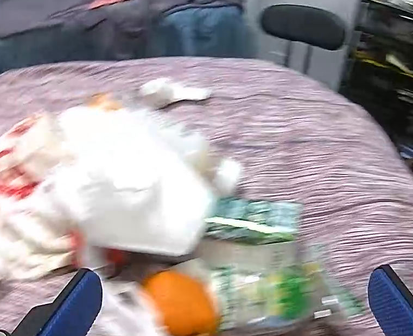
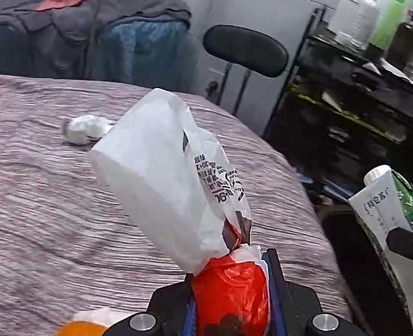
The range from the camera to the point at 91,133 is 358 mm.
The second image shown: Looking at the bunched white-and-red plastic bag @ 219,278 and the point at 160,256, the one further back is the point at 160,256.
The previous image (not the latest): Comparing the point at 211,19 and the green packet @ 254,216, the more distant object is the point at 211,19.
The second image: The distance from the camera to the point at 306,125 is 812 mm.
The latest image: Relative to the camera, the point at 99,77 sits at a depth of 849 mm.
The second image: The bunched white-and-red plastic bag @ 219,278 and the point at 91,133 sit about 305 mm from each other.
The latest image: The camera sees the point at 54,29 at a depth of 722 mm.
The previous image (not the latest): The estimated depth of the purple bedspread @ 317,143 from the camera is 316 mm.
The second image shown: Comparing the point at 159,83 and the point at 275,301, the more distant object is the point at 159,83.
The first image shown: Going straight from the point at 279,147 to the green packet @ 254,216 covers 113 mm.
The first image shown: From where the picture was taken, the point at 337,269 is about 216 mm away.
